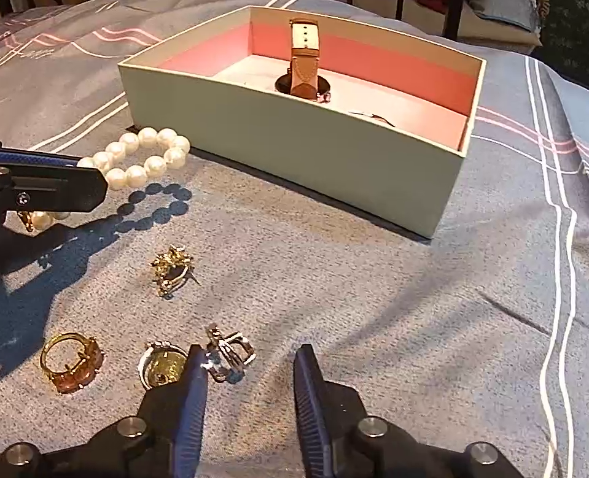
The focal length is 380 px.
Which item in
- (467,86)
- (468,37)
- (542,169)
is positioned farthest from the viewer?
(468,37)

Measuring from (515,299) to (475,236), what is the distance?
0.127 feet

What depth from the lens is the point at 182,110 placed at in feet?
0.642

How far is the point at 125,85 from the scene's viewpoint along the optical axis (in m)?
0.205

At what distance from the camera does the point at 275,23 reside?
0.928 ft

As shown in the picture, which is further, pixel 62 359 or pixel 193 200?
pixel 193 200

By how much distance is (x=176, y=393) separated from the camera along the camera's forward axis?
0.084 metres

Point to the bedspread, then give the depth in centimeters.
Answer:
(526,292), 14.4 centimeters

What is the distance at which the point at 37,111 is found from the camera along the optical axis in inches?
9.31

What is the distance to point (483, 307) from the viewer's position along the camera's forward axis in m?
0.136

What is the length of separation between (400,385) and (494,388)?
0.123 ft

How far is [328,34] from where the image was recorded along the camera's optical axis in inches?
10.59

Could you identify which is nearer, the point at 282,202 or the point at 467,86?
the point at 282,202

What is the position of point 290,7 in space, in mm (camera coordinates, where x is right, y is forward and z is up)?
(4, 389, 275)

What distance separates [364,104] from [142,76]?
0.495ft

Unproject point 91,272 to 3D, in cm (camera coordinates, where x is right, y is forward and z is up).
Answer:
(-8.7, 14.6, -1.4)

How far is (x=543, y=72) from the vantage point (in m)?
0.328
